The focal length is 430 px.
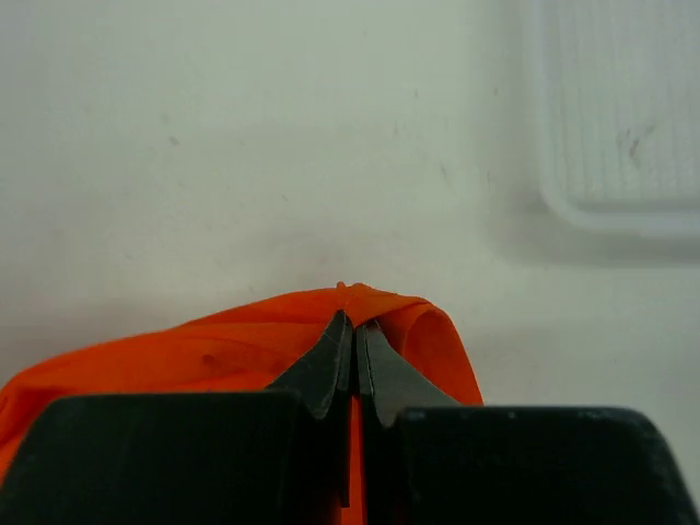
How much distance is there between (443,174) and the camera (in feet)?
1.302

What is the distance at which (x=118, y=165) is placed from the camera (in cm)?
42.7

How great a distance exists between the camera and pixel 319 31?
1.380 ft

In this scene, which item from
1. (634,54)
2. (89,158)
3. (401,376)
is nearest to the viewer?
(401,376)

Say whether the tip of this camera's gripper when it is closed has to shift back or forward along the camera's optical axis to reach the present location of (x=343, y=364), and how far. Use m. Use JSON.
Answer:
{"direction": "back", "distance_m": 0.053}

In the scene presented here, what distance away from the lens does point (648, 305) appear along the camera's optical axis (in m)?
0.371

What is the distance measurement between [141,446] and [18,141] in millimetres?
548

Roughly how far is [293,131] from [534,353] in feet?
0.989

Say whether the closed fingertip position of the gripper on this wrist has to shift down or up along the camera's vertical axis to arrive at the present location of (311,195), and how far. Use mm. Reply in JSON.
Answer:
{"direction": "up", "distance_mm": 88}

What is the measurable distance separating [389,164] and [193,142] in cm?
19.5

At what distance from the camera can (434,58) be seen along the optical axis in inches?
16.04

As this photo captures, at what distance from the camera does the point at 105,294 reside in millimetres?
416

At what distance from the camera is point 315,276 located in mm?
399

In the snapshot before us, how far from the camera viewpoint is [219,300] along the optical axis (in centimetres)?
40.5

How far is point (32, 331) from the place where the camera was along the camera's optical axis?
420mm

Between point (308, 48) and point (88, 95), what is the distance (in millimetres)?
233

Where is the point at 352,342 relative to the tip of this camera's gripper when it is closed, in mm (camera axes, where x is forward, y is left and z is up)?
(-36, 0, -1)

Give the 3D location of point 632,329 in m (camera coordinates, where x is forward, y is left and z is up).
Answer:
(0.370, -0.238, -0.052)

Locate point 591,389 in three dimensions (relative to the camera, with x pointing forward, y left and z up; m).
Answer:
(0.369, -0.201, -0.104)

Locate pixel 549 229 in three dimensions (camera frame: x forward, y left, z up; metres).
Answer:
(0.384, -0.171, 0.036)

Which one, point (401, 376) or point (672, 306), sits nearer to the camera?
point (401, 376)

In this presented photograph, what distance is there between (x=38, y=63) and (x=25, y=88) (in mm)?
29

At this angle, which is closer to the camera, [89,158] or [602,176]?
[602,176]

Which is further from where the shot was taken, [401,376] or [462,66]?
[462,66]

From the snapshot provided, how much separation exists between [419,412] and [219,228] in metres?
0.405

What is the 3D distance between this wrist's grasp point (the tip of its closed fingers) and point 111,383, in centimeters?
11.2

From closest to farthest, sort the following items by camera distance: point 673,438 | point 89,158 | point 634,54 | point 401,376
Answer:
point 401,376 → point 673,438 → point 634,54 → point 89,158
